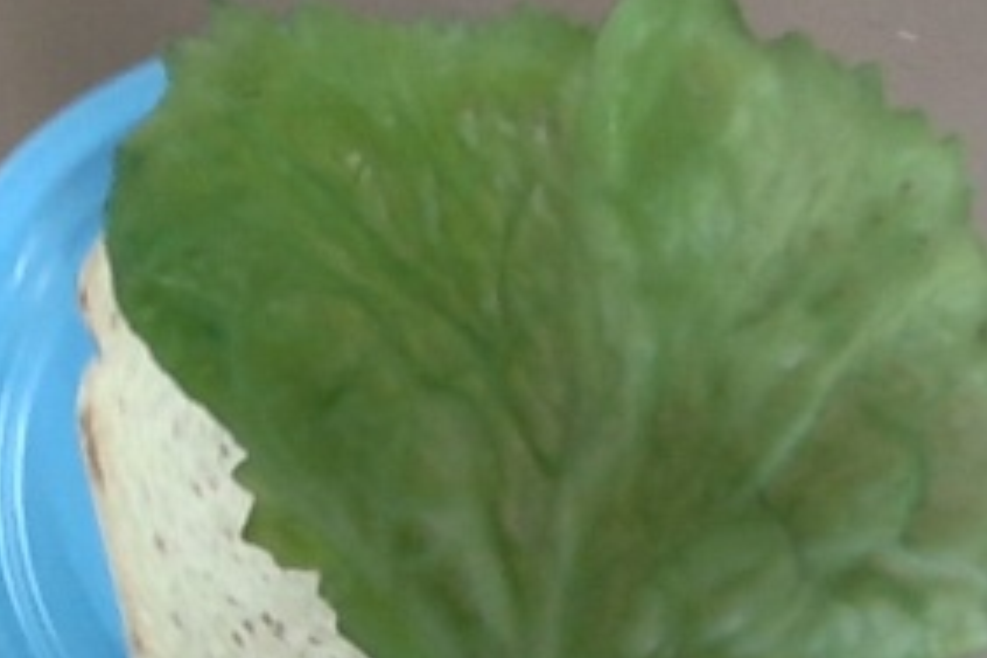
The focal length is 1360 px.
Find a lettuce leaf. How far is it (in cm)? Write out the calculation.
Location: (607, 341)
Edges: (264, 544), (960, 155)
Size in pixels = √((960 - 264)² + (544 - 155)²) = 797 px
Real size ≈ 9.3 cm
Distance = focal length · real size / size in pixels = 1360 · 9.3 / 797 = 15.9 cm
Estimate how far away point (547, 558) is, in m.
0.15
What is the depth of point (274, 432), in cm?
15.1
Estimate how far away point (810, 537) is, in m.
0.15
